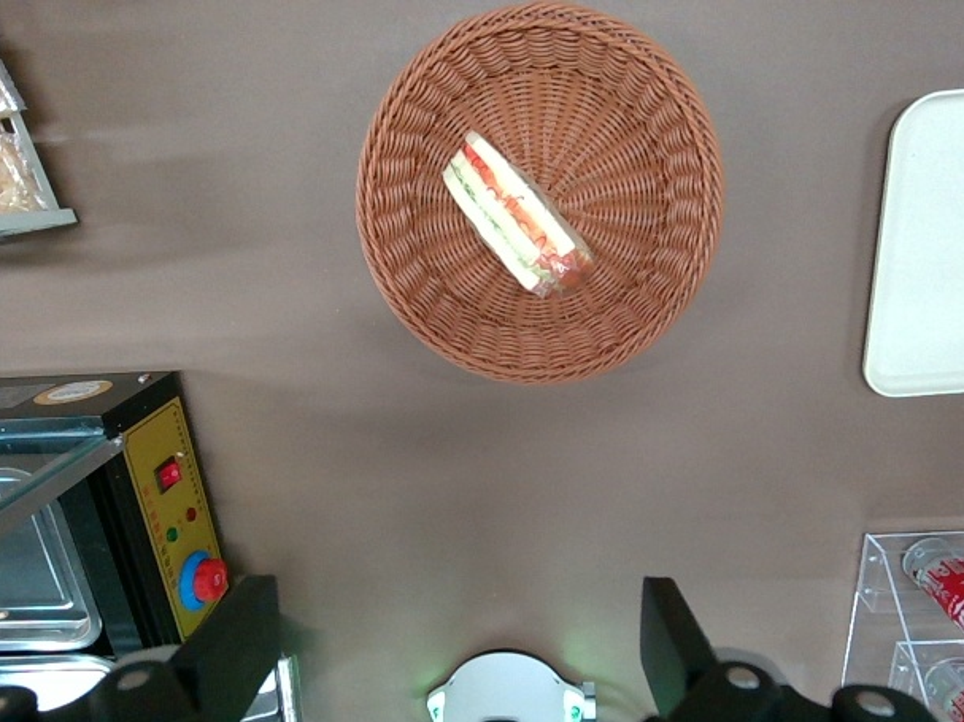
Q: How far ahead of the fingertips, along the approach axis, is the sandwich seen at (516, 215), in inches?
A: 12.4 in
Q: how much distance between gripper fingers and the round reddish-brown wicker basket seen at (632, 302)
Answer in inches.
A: 16.5 in
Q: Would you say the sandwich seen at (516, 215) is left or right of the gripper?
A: Right
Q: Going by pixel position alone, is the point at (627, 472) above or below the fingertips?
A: Above
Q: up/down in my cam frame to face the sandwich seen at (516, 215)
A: Up
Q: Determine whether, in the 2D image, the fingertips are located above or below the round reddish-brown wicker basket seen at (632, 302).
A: Below
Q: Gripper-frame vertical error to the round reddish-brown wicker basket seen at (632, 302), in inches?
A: 2.5 in up
